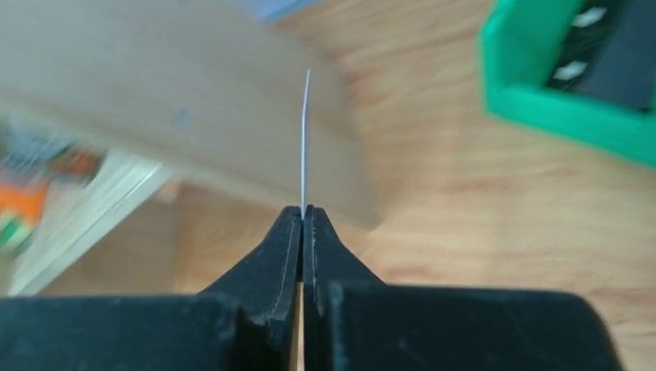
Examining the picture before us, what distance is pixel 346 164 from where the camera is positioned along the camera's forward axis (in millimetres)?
426

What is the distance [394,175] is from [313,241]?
1.047 feet

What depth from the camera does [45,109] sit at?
0.227 metres

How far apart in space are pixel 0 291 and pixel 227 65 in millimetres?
397

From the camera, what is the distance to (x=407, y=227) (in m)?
0.394

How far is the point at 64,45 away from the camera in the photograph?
0.249m

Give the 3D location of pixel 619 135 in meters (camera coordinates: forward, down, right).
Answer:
(0.262, -0.029, 0.169)

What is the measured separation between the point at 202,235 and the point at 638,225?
521 mm

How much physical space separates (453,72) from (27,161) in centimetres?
37.3

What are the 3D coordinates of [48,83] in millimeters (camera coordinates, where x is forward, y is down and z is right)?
(231, -57, -156)

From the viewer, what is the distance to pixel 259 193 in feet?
1.070

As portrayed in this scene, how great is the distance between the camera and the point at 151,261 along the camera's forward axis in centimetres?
64.8

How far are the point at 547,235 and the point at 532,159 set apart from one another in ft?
0.188

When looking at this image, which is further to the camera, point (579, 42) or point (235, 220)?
point (235, 220)

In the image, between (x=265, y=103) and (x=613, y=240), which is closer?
(x=613, y=240)

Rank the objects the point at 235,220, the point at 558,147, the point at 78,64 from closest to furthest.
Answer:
the point at 78,64 < the point at 558,147 < the point at 235,220

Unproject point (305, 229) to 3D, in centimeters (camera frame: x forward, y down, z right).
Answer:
(11.9, 1.2, -0.6)

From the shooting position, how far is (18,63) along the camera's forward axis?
0.732 ft

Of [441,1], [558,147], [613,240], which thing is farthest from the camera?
[441,1]

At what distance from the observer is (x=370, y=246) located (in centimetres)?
41.8

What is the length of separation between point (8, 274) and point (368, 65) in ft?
1.606

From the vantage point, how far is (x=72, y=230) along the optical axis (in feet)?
1.254
